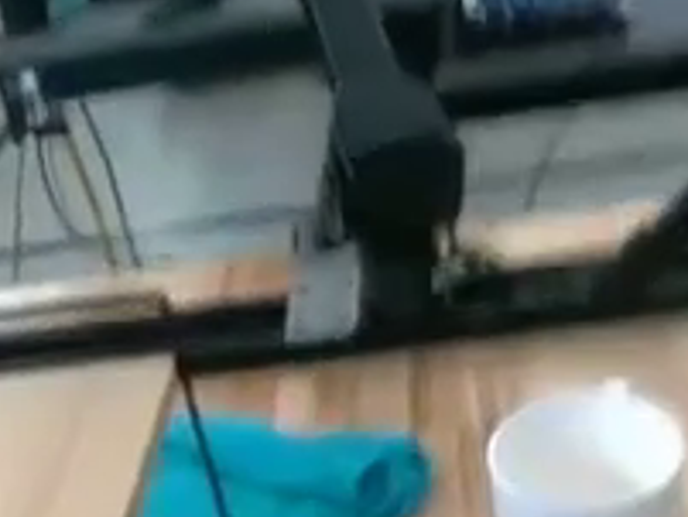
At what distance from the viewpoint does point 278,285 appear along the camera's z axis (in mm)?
875

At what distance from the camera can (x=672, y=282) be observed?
0.76 metres

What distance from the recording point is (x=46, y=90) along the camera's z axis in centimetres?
109.6

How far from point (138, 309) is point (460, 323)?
258mm

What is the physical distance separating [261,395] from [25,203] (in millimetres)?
2853

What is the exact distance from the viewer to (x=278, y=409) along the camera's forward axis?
72.4 centimetres

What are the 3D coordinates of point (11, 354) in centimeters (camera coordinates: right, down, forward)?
(-25.3, 7.4, 83.7)

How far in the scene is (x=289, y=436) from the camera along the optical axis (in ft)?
2.19

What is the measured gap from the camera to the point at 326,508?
606 mm

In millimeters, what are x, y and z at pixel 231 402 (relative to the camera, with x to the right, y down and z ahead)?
(-76, 98, 741)

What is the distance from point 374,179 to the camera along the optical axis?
70.6 cm

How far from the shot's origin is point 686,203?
2.387 ft

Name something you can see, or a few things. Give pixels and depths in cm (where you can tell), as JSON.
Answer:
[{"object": "white mug", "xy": [587, 498]}, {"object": "teal cloth", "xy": [275, 487], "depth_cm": 62.7}]

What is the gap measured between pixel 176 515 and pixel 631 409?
0.879 feet
